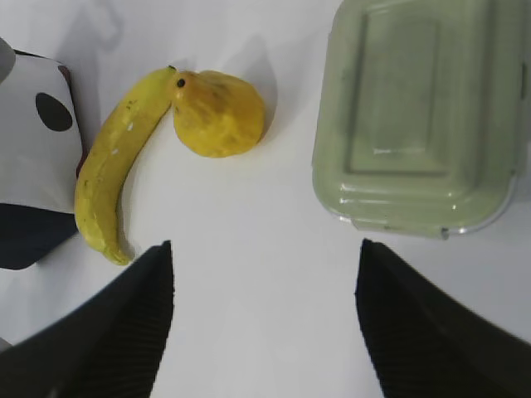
Vertical TCP aim correction toward the lunch box near column 415, row 115 (wrist cam) = up
distance from fingertips to the pear near column 218, row 112 (cm) = 19.4
the lunch box near column 415, row 115 left-right offset from the jaws (cm; use signs: + is right) = 8.1
forward distance from the jaw tips along the approach axis to the lunch box near column 415, row 115 (cm) = 10.6
